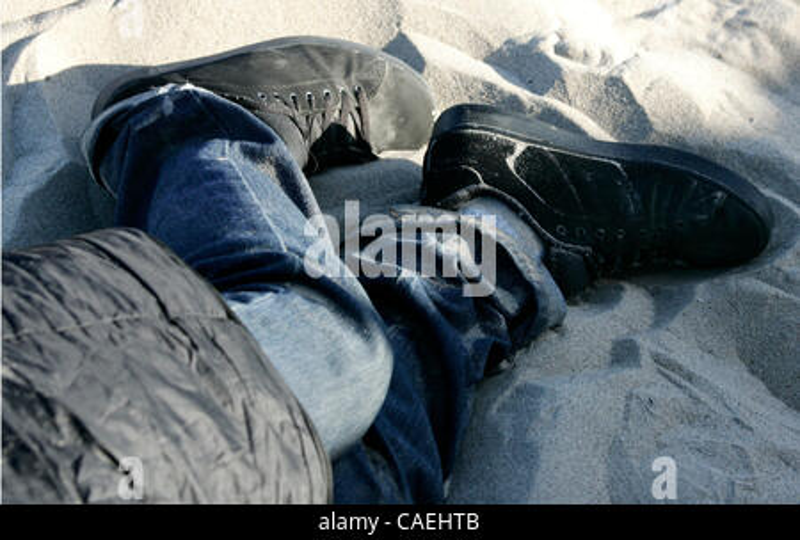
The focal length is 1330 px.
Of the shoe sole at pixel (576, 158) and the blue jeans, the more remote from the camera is the shoe sole.
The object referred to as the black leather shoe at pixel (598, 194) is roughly 31.4 cm long.
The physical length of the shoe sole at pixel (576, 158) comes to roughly 30.8 cm.
